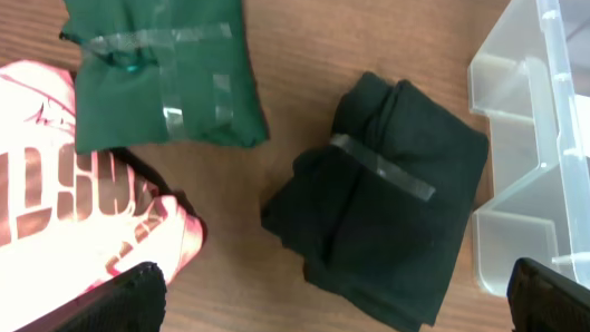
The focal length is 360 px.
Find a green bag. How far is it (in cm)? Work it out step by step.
Pixel: (154, 26)
Edge pixels: (83, 62), (247, 55)
Size in the image = sqrt((247 - 83)^2 + (62 - 55)^2) = 164 px
True size: about 12.1 cm
Distance from the camera = focal length * true size / size in the image = 360 * 12.1 / 164 = 26.6 cm
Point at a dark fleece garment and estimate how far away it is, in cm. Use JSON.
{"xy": [375, 237], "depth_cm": 24.4}
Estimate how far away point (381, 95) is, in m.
0.30
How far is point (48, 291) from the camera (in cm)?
20.7
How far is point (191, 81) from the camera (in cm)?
27.4
